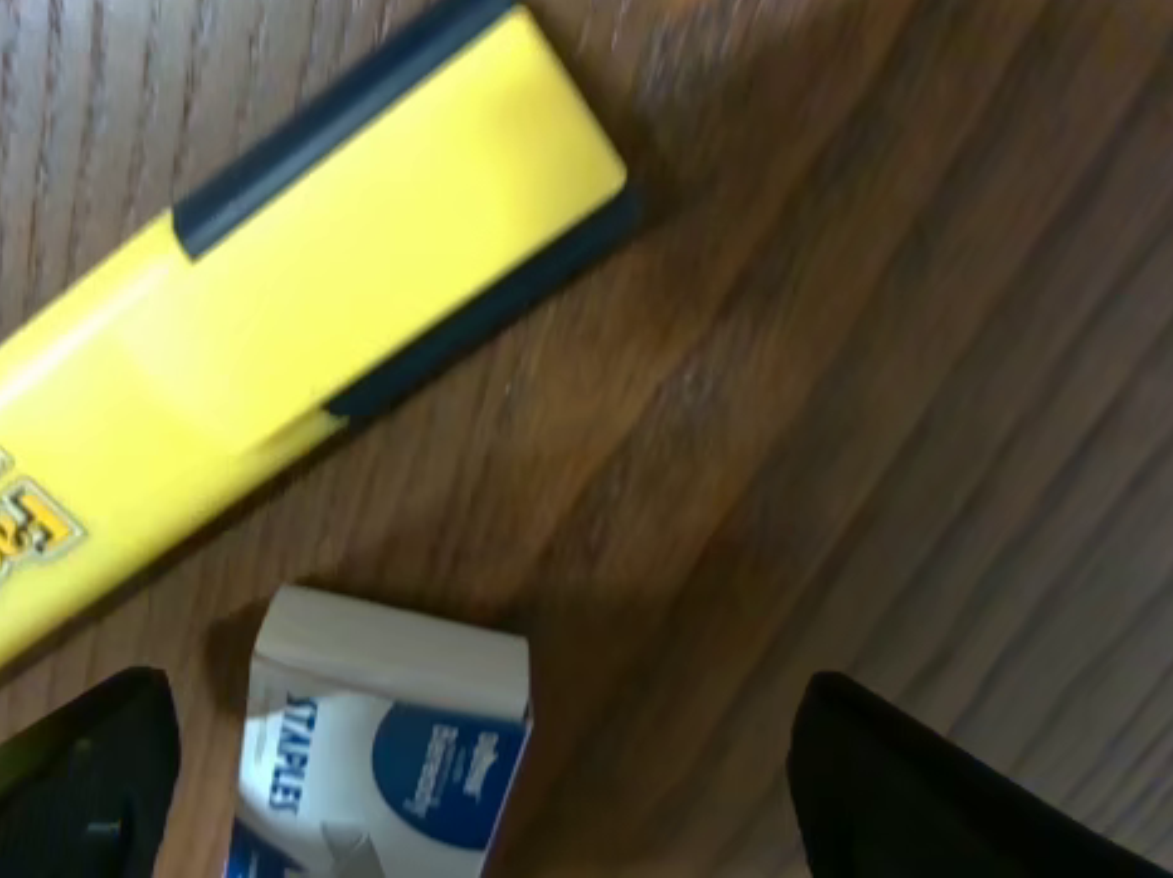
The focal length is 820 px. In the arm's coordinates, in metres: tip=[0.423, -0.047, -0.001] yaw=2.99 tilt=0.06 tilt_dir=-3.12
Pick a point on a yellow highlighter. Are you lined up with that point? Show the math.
Yellow highlighter: pixel (144, 413)
Where the gripper would land: (470, 715)
Offset right in the image ≈ -0.029 m
Offset up in the image ≈ 0.041 m
Image right, in the arm's axes = (cos(yaw), sin(yaw)) = (cos(2.99), sin(2.99)) = (-0.989, 0.151)
Image up, in the arm's axes = (-sin(yaw), cos(yaw)) = (-0.151, -0.989)
Move = offset right · image right + offset up · image up = -0.029 · (-0.989, 0.151) + 0.041 · (-0.151, -0.989) = (0.022, -0.045) m
Goal = tip + move = (0.423, -0.047) + (0.022, -0.045) = (0.445, -0.092) m
Distance to move = √(0.022² + (-0.045)²) = 0.050 m
Lined up (within 0.02 m)? 0.050 ≥ 0.02, so no
